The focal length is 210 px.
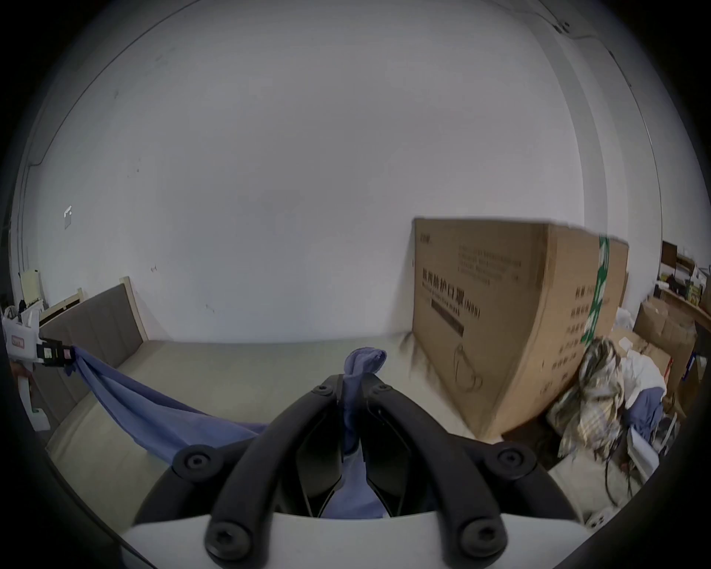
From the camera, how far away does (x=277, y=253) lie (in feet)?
2.478

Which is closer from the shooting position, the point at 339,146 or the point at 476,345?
the point at 476,345

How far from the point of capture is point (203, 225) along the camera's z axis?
2.235 ft

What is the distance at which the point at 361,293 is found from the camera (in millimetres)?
853

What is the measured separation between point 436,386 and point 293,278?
630 mm

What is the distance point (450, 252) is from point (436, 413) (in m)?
0.403

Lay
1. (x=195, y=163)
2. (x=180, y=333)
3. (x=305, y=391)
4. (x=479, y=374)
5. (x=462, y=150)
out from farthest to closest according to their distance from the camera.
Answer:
(x=180, y=333) > (x=462, y=150) > (x=195, y=163) > (x=305, y=391) > (x=479, y=374)

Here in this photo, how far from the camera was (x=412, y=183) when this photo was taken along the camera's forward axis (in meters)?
0.740

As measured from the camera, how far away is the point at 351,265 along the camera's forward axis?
0.812 m

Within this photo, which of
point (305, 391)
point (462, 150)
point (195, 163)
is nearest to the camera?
point (305, 391)

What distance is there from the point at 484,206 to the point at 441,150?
31.6 cm

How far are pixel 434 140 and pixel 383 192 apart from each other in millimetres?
327

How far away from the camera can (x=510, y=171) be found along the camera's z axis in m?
0.758

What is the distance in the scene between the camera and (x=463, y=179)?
75.5cm

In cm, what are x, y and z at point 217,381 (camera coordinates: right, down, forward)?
(-45.9, 31.9, 55.7)

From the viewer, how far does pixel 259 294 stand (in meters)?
0.797

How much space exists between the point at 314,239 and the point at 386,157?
41.7 centimetres

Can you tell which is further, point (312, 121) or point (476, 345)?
point (312, 121)

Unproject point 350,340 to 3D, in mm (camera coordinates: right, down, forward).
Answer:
(-19, 217, 800)

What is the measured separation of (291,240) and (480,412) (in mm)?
786

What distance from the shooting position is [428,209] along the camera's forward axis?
0.772 metres

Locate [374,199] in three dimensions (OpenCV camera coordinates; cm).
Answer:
(6.9, -31.9, 74.2)

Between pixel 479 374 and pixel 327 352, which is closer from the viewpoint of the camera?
pixel 479 374
